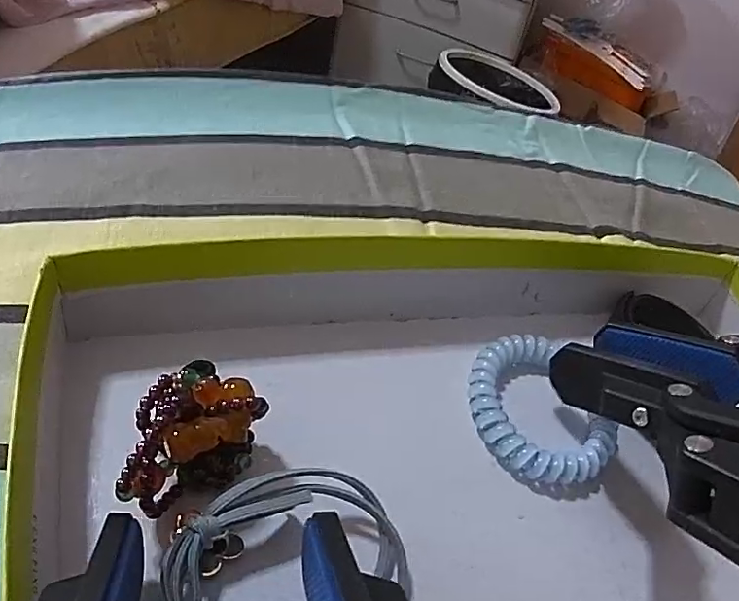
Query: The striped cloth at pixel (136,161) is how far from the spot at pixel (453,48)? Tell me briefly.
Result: That's roughly 110.8 cm.
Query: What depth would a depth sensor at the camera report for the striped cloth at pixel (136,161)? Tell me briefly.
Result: 22.9 cm, roughly.
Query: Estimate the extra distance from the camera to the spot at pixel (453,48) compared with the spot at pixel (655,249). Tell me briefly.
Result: Around 96.7 cm deeper.
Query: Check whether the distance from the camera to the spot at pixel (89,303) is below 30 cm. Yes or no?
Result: yes
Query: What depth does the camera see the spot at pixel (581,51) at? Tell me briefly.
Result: I'd say 128.3 cm.
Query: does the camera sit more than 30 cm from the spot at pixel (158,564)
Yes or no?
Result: no
